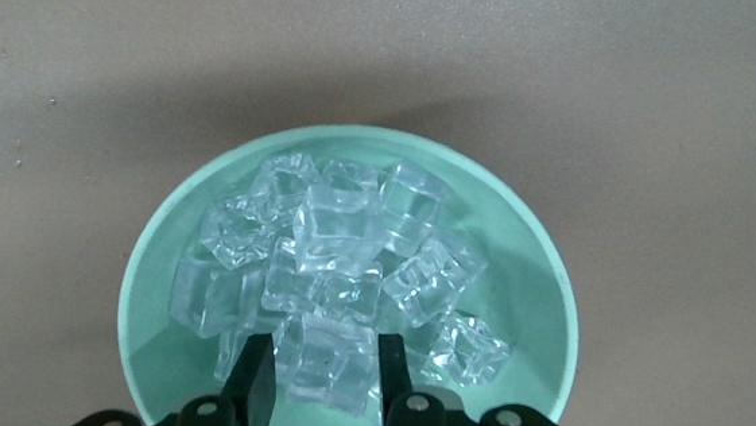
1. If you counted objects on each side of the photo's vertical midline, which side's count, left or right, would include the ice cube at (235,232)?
Left
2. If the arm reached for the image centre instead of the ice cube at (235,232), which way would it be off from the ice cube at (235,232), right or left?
Right
